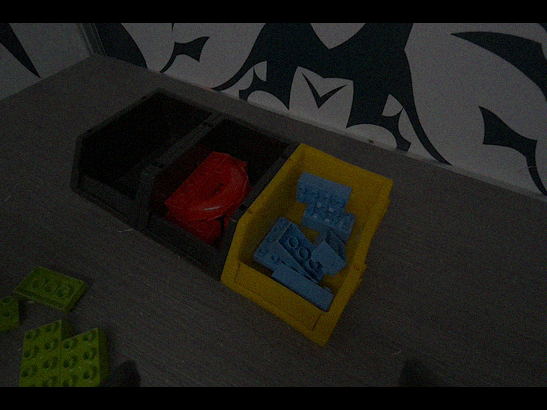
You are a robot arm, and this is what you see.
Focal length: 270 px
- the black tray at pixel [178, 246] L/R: Left.
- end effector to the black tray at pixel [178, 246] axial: 19.7 cm.
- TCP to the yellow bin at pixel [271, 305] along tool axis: 14.2 cm.
